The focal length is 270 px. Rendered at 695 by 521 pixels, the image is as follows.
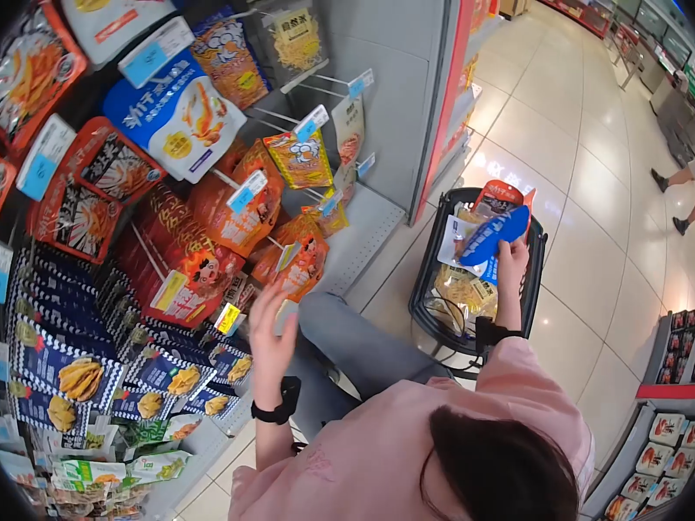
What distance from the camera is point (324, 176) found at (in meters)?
0.720

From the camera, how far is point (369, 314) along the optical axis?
107.1 cm

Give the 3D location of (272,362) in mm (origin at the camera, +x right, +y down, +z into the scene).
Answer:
(-103, 141, 338)

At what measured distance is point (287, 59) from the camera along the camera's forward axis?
426 mm

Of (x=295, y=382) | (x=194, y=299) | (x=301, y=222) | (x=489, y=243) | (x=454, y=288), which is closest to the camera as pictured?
(x=295, y=382)

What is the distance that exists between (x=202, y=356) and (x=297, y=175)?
55.7 cm

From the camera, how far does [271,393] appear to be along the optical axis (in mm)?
339

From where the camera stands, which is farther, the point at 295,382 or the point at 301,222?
the point at 301,222

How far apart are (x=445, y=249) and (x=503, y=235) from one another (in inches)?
11.43

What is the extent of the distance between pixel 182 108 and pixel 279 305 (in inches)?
14.59

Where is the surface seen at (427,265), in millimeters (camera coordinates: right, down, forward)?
(217, 15, 705)

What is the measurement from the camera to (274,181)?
0.664 meters

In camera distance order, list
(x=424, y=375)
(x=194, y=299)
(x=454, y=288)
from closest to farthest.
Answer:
(x=424, y=375) → (x=194, y=299) → (x=454, y=288)

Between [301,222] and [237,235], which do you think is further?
[301,222]

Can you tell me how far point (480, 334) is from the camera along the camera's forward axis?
44.0cm

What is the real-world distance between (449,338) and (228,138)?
692mm

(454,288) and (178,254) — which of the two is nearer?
(178,254)

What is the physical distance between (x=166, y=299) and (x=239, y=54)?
0.477 meters

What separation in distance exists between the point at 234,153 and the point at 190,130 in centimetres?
24.0

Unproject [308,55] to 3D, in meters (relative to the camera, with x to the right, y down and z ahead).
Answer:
(-0.088, -0.448, 0.453)

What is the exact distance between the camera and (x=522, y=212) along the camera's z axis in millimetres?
410

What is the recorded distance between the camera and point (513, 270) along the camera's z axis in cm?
40.2

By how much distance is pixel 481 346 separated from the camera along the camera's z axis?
44.1cm
